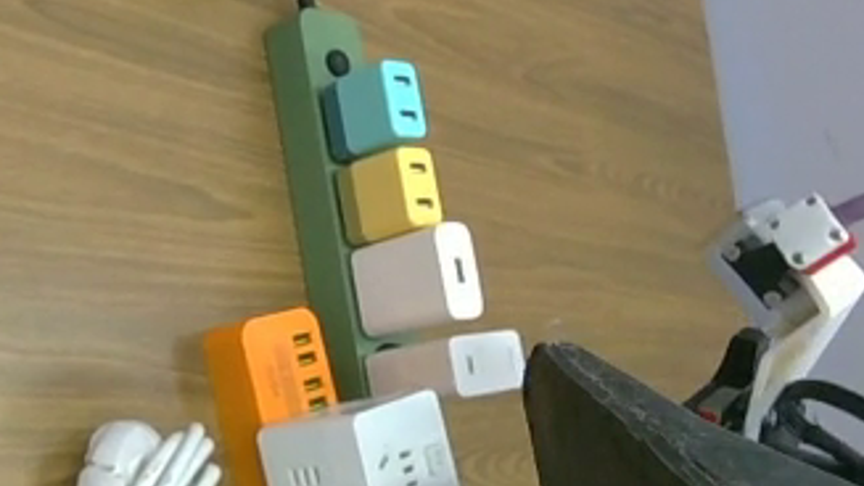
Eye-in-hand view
<question>Relative to the white cube adapter located at [463, 365], is the gripper on the right or the left in this photo?</question>
<answer>left</answer>
<question>Left or right in the image: which way should the yellow plug located at [387, 194] be moved to line up with the gripper?</question>
<answer>left</answer>
<question>To drag the yellow plug located at [387, 194] across to the white cube adapter located at [463, 365], does it go up or down in the image?</question>
<answer>down</answer>
